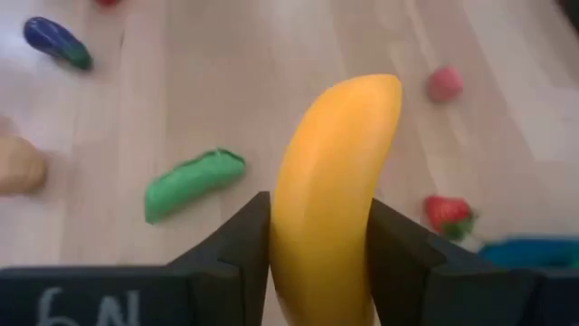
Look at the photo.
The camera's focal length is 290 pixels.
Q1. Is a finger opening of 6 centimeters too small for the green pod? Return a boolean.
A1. false

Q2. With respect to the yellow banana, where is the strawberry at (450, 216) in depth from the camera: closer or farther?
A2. farther

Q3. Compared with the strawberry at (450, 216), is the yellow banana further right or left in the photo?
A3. left

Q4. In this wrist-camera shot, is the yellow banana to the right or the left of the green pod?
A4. right

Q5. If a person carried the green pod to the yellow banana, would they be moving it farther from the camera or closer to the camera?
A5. closer

